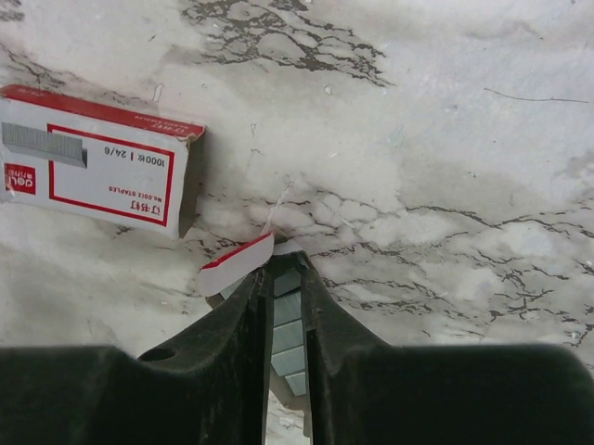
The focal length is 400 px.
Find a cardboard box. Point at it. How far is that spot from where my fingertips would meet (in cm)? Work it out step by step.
Where the fingertips would meet: at (285, 276), depth ≈ 14.9 cm
Cardboard box: at (85, 158), depth ≈ 13.3 cm
Forward = object depth - fingertip depth = 13.3 - 14.9 = -1.6 cm
Right of the fingertips ≈ -6.6 cm
Down from the fingertips ≈ -4.1 cm
Total distance = √(forward² + right² + down²) = √((-1.6)² + (-6.6)² + (-4.1)²) = 7.9 cm
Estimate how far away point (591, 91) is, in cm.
13.4
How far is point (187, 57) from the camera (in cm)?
13.5
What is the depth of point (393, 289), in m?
0.167
